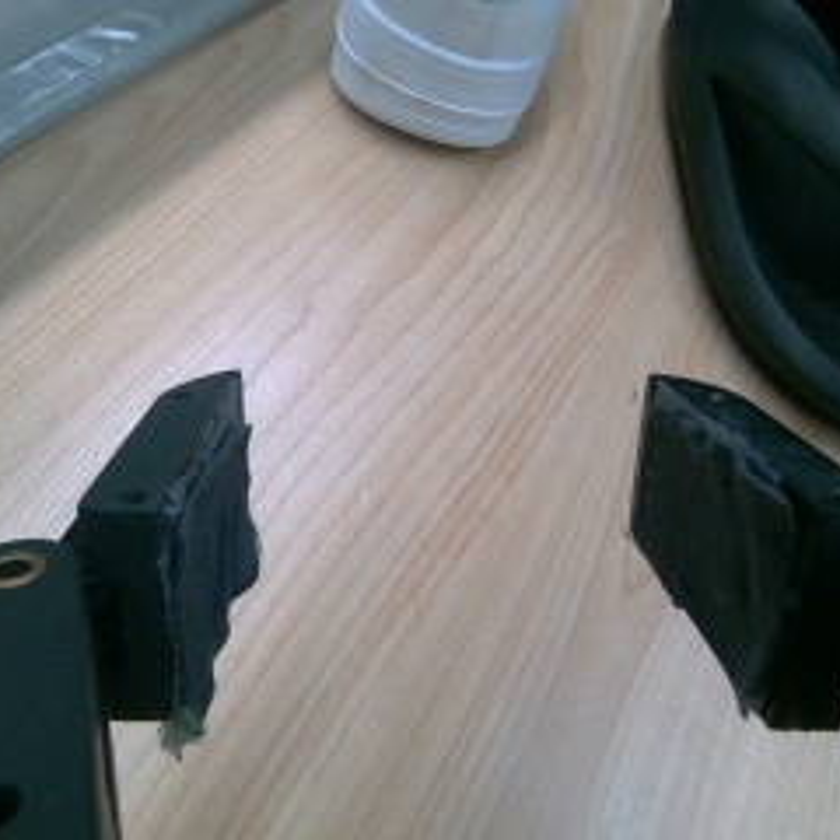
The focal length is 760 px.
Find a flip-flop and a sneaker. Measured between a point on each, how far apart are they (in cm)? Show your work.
Flip-flop: at (838, 190), depth ≈ 29.6 cm
Sneaker: at (435, 61), depth ≈ 26.0 cm
Offset in the image plane ≈ 16.5 cm
Depth offset = 29.6 − 26.0 = 3.6 cm
Total distance = √(offset in the image plane² + depth offset²) = √(16.5² + 3.6²) = 16.9 cm
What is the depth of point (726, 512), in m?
0.085
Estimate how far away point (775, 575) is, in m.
0.076
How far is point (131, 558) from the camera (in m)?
0.073
